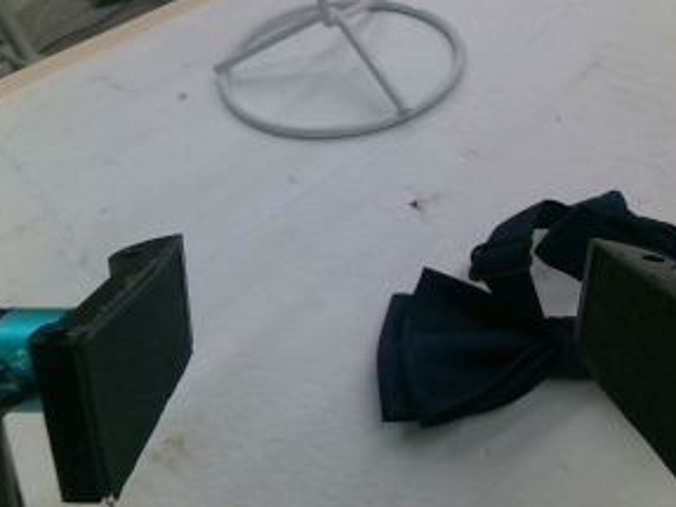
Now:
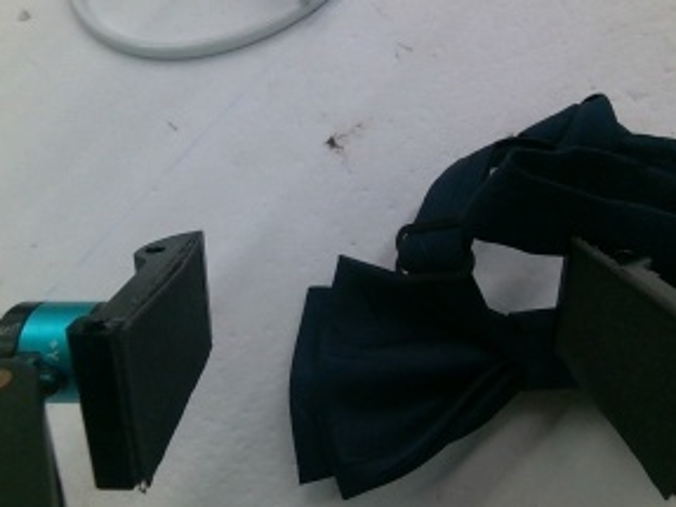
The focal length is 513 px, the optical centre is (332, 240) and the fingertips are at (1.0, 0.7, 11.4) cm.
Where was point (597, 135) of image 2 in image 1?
[613, 211]
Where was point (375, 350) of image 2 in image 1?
[448, 330]
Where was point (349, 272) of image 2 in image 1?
[430, 279]
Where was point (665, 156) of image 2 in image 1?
[661, 231]
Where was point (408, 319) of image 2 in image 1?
[473, 313]
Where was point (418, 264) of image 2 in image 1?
[488, 270]
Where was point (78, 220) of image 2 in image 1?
[210, 232]
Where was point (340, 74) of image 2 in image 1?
[423, 162]
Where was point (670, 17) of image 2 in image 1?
[664, 157]
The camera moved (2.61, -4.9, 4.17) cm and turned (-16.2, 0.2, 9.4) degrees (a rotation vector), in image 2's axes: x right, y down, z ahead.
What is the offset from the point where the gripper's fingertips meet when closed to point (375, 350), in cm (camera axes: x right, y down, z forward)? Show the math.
Match in image 1: (448, 330)
Lens distortion: small
Corrected for the turn = (448, 330) rotated by (16.2, -0.2, -9.4) degrees = (447, 165)
Shift in y = 165 − 350 = -185 px
Pixels from centre = 165 − 240 = -75 px
Depth = (focal length × move down − pixels from centre × move ahead) / shift = (513 × (-4.9) − (-75) × 4.17) / (-185) = (-2513.7 − (-312.75)) / (-185) = -2200.95 / (-185) = 11.9 cm
Right of the camera = (x − centre x) × depth / focal length = (375 − 332) × 11.9 / 513 = 1.0 cm
Down from the camera = (y − centre y) × depth / focal length = (350 − 240) × 11.9 / 513 = 2.6 cm
From the fingertips = (right, down, depth) − fingertips = (1.0, 2.6, 11.9) − (1.0, 0.7, 11.4) = (0.0, 1.9, 0.5) cm
Between the fingers? no
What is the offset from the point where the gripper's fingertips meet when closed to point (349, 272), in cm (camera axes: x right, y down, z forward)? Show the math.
Match in image 1: (430, 279)
Lens distortion: small
Corrected for the turn = (430, 279) rotated by (16.2, -0.2, -9.4) degrees = (423, 116)
Shift in y = 116 − 272 = -156 px
Pixels from centre = 116 − 240 = -124 px
Depth = (focal length × move down − pixels from centre × move ahead) / shift = (513 × (-4.9) − (-124) × 4.17) / (-156) = (-2513.7 − (-517.08)) / (-156) = -1996.62 / (-156) = 12.8 cm
Right of the camera = (x − centre x) × depth / focal length = (349 − 332) × 12.8 / 513 = 0.4 cm
Down from the camera = (y − centre y) × depth / focal length = (272 − 240) × 12.8 / 513 = 0.8 cm
From the fingertips = (right, down, depth) − fingertips = (0.4, 0.8, 12.8) − (1.0, 0.7, 11.4) = (-0.6, 0.1, 1.4) cm
Between the fingers? maybe
